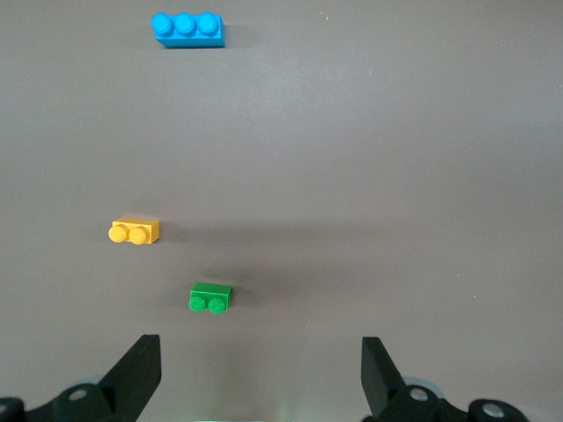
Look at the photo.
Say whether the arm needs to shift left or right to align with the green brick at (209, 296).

Left

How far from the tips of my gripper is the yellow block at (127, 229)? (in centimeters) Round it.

44 centimeters

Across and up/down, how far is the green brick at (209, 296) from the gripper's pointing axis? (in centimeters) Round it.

Left by 11 centimeters; down by 11 centimeters

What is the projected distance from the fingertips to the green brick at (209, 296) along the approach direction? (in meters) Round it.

0.39 meters

